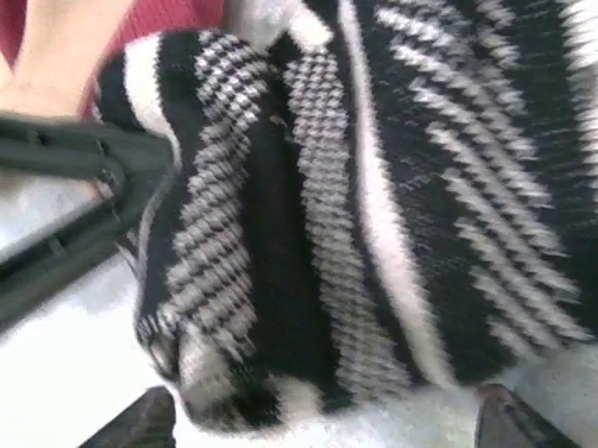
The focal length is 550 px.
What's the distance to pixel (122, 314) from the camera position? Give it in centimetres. 18.3 centimetres.
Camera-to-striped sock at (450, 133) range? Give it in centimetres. 8.9 centimetres.
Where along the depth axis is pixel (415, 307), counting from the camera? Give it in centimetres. 8.9 centimetres.
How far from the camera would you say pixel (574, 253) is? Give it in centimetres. 8.2 centimetres.
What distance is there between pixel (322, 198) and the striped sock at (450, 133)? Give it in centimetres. 2.8 centimetres.
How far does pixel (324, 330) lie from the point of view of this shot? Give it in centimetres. 10.0 centimetres.
